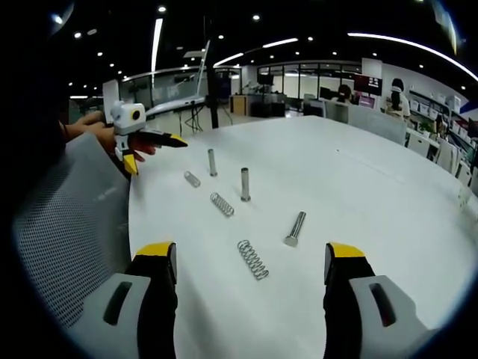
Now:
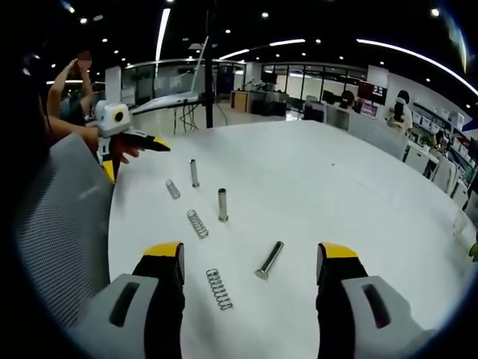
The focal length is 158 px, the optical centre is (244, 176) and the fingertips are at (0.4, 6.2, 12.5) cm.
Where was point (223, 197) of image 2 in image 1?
[246, 175]
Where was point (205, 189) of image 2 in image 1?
[223, 177]
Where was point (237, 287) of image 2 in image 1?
[269, 255]
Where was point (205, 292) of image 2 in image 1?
[235, 266]
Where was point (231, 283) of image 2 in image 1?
[264, 251]
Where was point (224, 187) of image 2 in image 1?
[246, 166]
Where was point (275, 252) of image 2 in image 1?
[299, 220]
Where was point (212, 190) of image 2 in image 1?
[230, 177]
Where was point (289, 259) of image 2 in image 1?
[311, 229]
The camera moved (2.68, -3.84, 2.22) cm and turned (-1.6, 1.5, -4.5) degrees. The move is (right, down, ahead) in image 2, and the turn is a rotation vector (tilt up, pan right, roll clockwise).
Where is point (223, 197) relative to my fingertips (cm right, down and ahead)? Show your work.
Same point in image 1: (246, 175)
Lens distortion: small
With the camera's turn undone = (246, 175) rotated by (1.6, -1.5, 4.5) degrees = (242, 171)
Shift in y = 171 - 197 = -26 px
Pixels from centre = 171 - 176 = -5 px
Depth = (focal length * move down - pixels from centre * move ahead) / shift = (158 * (-3.84) - (-5) * 2.22) / (-26) = (-606.72 - (-11.1)) / (-26) = -595.62 / (-26) = 22.9 cm
Right of the camera ≈ -3.1 cm
Down from the camera ≈ 2.9 cm
From the fingertips = (right, down, depth) - fingertips = (-3.1, 2.9, 22.9) - (0.4, 6.2, 12.5) = (-3.5, -3.3, 10.4) cm
Is that point where the fingertips would close? no
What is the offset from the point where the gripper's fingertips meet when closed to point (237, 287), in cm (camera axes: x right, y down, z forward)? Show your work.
Same point in image 1: (269, 255)
Lens distortion: too large to triangulate
Depth by eye ≈ 15.5 cm
Right of the camera ≈ -0.8 cm
Down from the camera ≈ 13.2 cm
From the fingertips = (right, down, depth) - fingertips = (-0.8, 13.2, 15.5) - (0.4, 6.2, 12.5) = (-1.2, 7.0, 3.0) cm
Is that point where the fingertips would close? no
